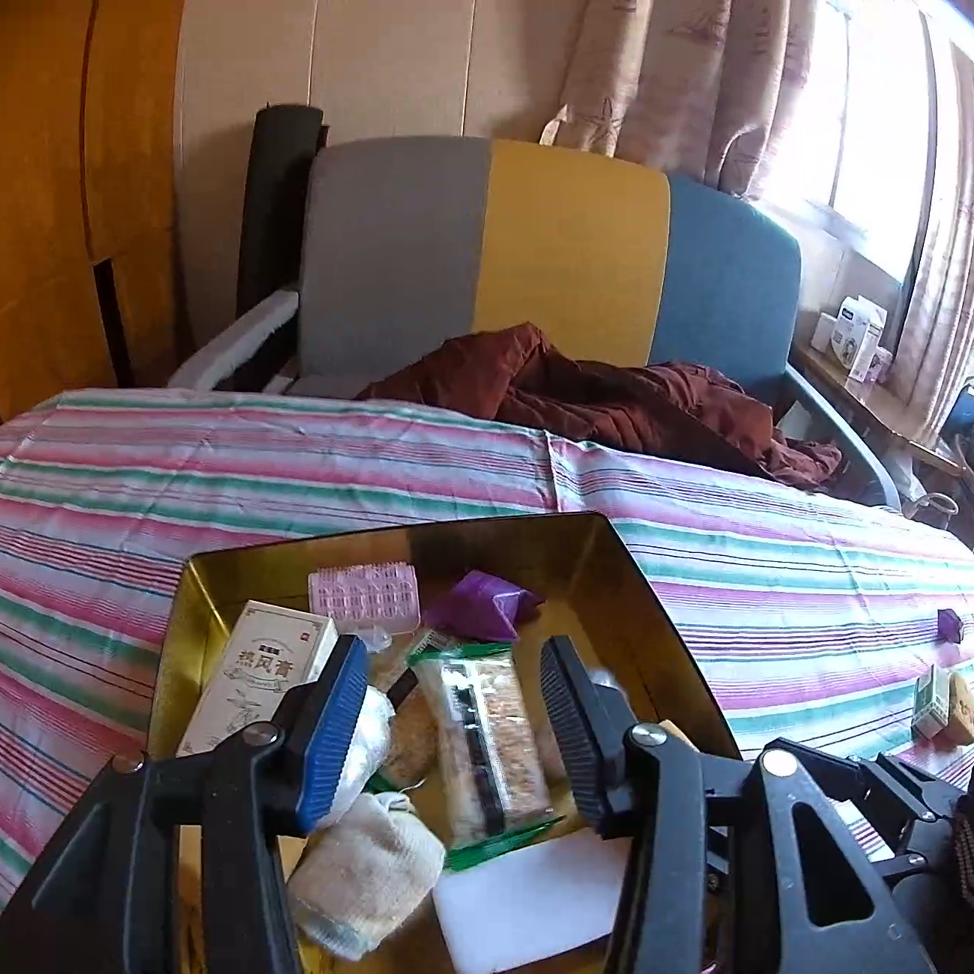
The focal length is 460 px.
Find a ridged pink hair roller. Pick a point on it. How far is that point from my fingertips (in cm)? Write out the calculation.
Where the fingertips would meet: at (451, 643), depth ≈ 13.1 cm
Ridged pink hair roller: at (363, 597), depth ≈ 26.5 cm
Forward = object depth - fingertip depth = 26.5 - 13.1 = 13.4 cm
Right of the fingertips ≈ -5.2 cm
Down from the fingertips ≈ 0.9 cm
Total distance = √(forward² + right² + down²) = √(13.4² + (-5.2)² + 0.9²) = 14.4 cm
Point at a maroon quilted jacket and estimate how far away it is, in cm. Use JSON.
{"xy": [613, 408], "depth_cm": 54.3}
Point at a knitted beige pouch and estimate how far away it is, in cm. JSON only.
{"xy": [365, 873], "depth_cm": 13.8}
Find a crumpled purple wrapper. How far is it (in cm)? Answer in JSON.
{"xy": [481, 603], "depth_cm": 26.1}
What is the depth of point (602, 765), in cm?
7.1
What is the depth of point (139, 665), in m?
0.247
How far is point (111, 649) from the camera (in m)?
0.251
